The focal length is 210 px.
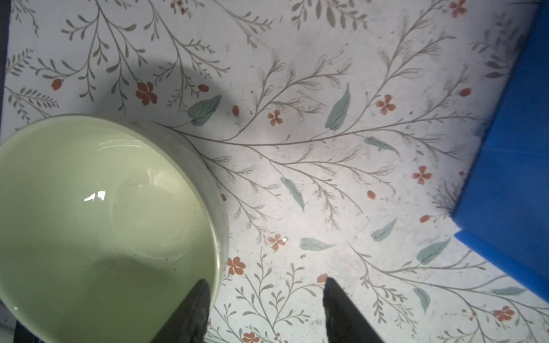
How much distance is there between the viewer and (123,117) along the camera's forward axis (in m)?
0.176

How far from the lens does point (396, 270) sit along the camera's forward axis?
0.197 m

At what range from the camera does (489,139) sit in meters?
0.167

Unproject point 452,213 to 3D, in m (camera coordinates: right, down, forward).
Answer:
(0.148, 0.033, 0.186)

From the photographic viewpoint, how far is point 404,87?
16.8 centimetres

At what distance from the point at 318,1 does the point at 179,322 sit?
0.645ft

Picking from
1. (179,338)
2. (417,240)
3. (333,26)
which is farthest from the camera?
(417,240)

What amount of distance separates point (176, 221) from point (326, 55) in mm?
184

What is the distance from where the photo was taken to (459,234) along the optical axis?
0.170m

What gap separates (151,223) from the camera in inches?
7.56

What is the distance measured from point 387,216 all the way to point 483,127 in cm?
9.5

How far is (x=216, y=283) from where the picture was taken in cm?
12.5

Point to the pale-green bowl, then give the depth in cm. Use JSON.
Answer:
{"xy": [99, 222], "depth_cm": 17.8}

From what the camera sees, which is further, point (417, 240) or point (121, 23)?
point (417, 240)

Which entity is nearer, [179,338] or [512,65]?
[179,338]

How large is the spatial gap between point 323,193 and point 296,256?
0.060 metres

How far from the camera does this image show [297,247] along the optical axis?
19.5cm

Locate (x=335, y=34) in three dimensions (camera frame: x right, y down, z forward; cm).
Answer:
(4.6, -9.7, 16.1)
